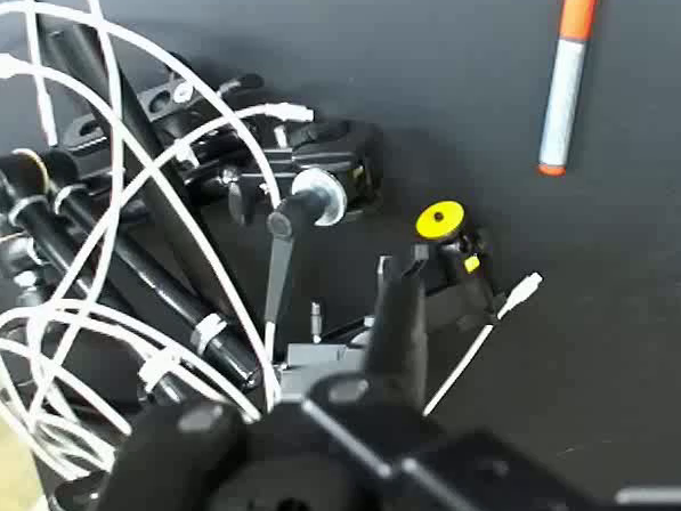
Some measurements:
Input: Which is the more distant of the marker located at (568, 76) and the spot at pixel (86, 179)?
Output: The spot at pixel (86, 179).
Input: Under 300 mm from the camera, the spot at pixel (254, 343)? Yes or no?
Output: No.
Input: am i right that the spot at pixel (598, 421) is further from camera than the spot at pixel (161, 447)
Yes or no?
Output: Yes.
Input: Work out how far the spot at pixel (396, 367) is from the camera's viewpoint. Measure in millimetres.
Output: Approximately 128 mm.
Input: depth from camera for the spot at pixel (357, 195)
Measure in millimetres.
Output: Approximately 529 mm.
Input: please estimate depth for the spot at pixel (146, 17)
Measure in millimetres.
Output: Approximately 605 mm.
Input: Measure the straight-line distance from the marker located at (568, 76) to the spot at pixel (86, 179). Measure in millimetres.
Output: Approximately 336 mm.
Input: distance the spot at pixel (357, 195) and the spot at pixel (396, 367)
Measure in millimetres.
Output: Approximately 405 mm.
